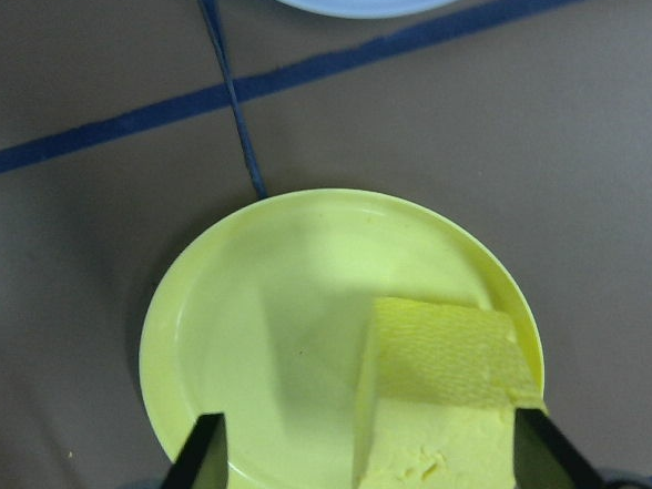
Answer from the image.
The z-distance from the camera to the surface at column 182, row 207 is 9.6 inches.
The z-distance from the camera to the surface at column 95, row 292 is 10.3 inches.
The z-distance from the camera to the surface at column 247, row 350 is 10.1 inches.
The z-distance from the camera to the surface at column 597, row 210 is 9.0 inches.
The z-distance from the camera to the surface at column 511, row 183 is 9.0 inches.
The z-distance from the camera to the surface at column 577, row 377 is 9.9 inches.
